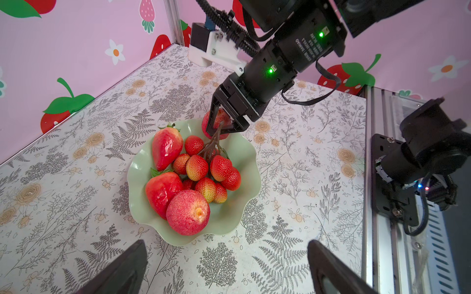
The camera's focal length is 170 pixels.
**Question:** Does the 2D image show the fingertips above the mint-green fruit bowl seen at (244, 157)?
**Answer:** no

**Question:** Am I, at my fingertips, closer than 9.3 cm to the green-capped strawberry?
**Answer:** no

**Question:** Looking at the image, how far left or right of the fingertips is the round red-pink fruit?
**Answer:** left by 5.0 cm

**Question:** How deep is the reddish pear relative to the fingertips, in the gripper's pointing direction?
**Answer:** 13.9 cm

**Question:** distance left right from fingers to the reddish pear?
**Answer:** left by 10.1 cm

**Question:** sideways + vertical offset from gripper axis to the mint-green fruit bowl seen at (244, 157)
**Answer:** right by 3.2 cm, down by 6.1 cm

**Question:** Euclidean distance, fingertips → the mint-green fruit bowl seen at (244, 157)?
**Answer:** 22.5 cm

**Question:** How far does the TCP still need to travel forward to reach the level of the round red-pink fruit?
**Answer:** 9.3 cm

